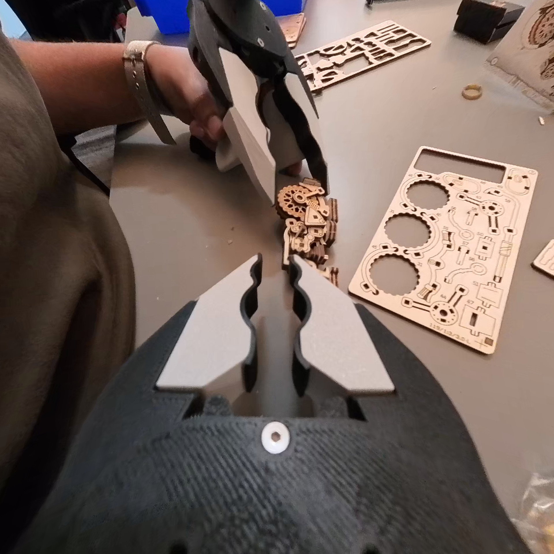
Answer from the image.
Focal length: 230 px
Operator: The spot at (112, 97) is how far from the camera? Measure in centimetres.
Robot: 23.4 centimetres, roughly.
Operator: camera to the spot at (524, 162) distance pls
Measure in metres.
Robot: Around 0.197 metres.
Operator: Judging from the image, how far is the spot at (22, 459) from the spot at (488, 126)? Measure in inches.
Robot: roughly 16.4 inches
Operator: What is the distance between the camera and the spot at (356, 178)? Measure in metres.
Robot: Estimated at 0.217 metres.
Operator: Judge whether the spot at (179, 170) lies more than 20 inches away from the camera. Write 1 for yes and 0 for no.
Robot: 0
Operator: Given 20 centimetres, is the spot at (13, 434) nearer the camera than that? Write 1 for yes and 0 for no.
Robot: 1
